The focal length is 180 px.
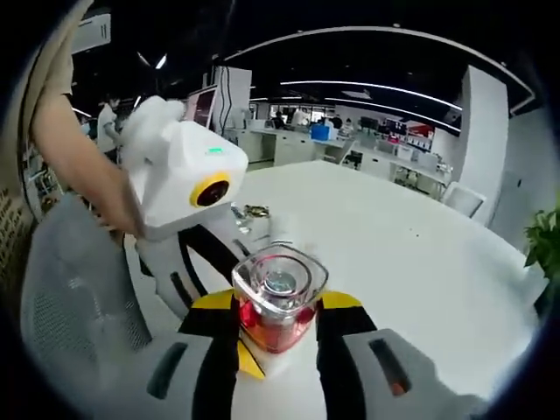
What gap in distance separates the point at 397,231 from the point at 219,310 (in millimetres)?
519

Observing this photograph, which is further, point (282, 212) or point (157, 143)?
point (282, 212)

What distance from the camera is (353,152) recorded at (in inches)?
91.06

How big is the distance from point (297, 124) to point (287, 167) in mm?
4030

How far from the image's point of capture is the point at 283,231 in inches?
16.25

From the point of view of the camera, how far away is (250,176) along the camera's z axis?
76.1 cm

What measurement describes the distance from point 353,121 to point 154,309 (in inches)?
240.65

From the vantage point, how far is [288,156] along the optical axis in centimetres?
302.2

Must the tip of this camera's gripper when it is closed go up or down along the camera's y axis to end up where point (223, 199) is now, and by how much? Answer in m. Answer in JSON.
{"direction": "up", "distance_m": 0.062}

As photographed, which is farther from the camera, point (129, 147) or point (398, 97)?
point (398, 97)

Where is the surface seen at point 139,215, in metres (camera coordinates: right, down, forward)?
(-0.082, 0.003, 0.087)

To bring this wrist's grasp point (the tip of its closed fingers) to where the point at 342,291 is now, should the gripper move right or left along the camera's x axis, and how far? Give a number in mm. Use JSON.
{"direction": "right", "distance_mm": 94}

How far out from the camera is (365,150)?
239.9 cm

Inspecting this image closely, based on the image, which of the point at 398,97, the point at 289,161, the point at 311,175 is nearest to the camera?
the point at 311,175

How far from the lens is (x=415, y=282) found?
271mm

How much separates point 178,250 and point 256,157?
4.053 m

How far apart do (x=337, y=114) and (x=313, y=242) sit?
5968 millimetres

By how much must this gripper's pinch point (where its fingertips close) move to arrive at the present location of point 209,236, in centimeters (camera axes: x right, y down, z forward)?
(-6.5, -3.4, 1.1)

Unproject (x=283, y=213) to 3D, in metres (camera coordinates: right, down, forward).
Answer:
(0.017, 0.008, 0.494)

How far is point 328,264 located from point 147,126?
0.333m

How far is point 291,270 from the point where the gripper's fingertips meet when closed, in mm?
46

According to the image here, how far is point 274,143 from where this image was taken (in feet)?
12.909

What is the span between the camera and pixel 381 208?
1.897 ft

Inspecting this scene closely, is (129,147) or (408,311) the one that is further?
(408,311)

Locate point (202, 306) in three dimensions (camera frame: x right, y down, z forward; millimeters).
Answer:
(-39, 51, 82)

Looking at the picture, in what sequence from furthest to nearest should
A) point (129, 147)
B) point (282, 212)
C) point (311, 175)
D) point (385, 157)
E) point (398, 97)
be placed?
point (398, 97), point (385, 157), point (311, 175), point (282, 212), point (129, 147)

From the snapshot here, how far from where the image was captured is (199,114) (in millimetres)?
632
